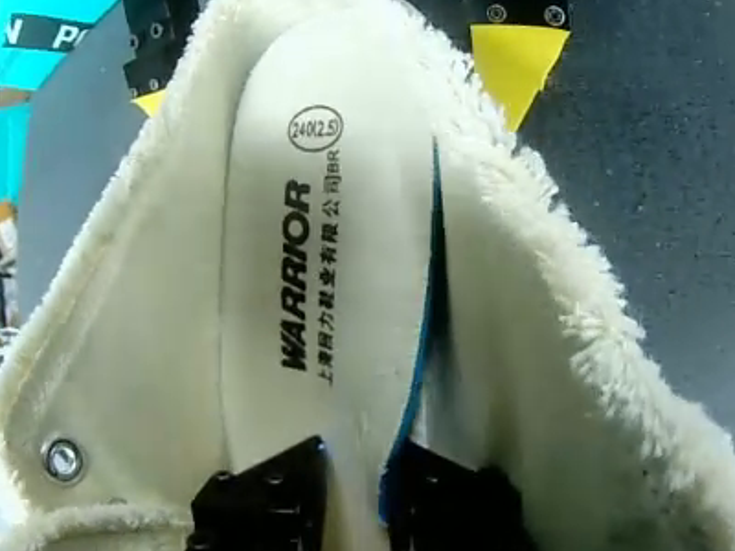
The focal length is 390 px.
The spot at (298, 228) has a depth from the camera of 0.093 meters.
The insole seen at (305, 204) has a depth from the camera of 0.092 meters.
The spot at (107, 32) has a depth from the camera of 0.191 meters.
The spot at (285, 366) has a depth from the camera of 0.097 meters.
